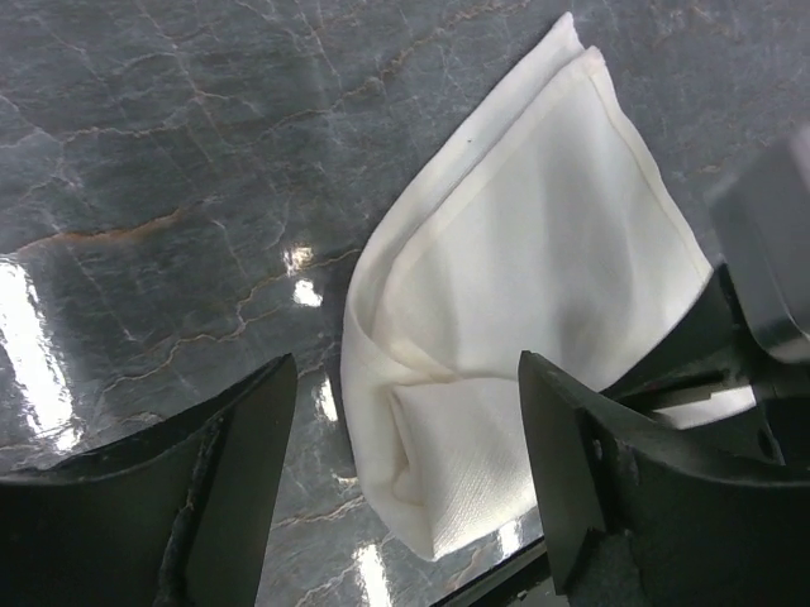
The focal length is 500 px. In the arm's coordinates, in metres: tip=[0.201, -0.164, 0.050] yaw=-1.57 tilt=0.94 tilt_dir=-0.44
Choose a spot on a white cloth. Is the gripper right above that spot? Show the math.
White cloth: at (541, 239)
Spot straight below the gripper: (351, 349)
Gap right in the image ≈ 0.095 m
Gap up in the image ≈ 0.043 m
Image right, in the arm's axes = (cos(yaw), sin(yaw)) = (cos(-1.57), sin(-1.57)) = (0.001, -1.000)
Image up, in the arm's axes = (-sin(yaw), cos(yaw)) = (1.000, 0.001)
Move = gap right × image right + gap up × image up = 0.095 × (0.001, -1.000) + 0.043 × (1.000, 0.001) = (0.043, -0.095) m
New position = tip + move = (0.201, -0.164) + (0.043, -0.095) = (0.244, -0.259) m
Length of the move = √(0.043² + (-0.095)²) = 0.104 m
Lined up (within 0.02 m)? 0.104 ≥ 0.02, so no
